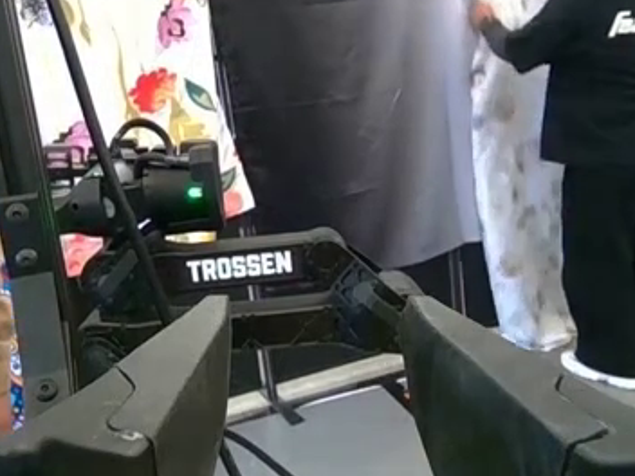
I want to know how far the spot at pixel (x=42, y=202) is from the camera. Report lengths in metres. approx. 0.25 m
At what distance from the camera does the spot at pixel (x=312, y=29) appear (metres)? approx. 2.11 m
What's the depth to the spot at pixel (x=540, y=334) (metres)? approx. 2.76 m
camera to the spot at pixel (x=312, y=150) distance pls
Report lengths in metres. approx. 2.21 m
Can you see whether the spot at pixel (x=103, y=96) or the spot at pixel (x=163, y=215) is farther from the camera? the spot at pixel (x=103, y=96)
